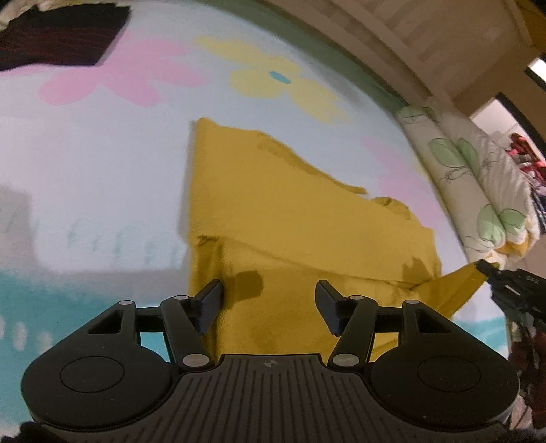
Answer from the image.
How far away does the leaf-print pillow at pixel (x=478, y=177) sit from the point where this was shot?
1) 0.997 m 2) 0.521 m
2
the depth at the flowered blanket at pixel (x=102, y=164)?
1) 0.160 m 2) 0.095 m
1
Camera-to-spot at pixel (x=176, y=346) range?
1) 0.066 m 2) 0.235 m 3) 0.125 m
1
Report the depth value at the spot at pixel (x=335, y=24).
1) 1.311 m 2) 0.692 m 3) 0.193 m 4) 0.365 m
2
